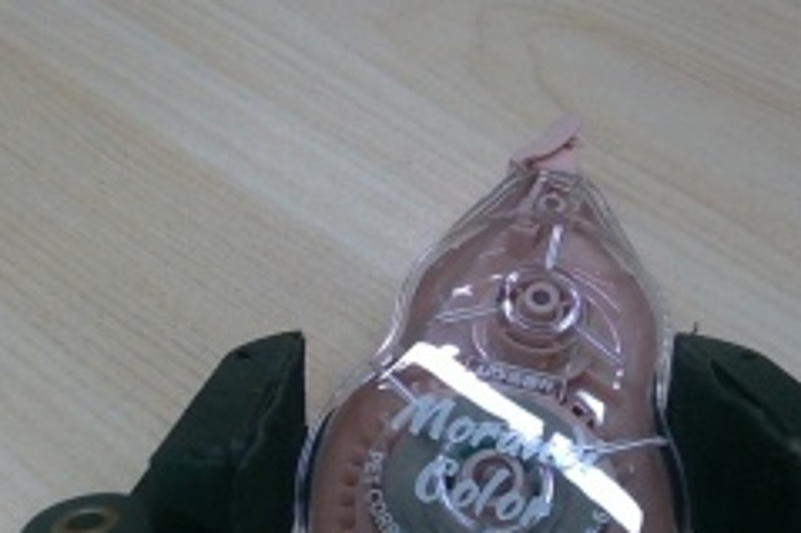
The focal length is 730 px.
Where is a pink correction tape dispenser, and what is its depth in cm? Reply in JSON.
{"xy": [490, 504], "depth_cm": 7.9}
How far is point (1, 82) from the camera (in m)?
0.156
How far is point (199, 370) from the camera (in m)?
0.126
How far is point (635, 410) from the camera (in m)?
0.089
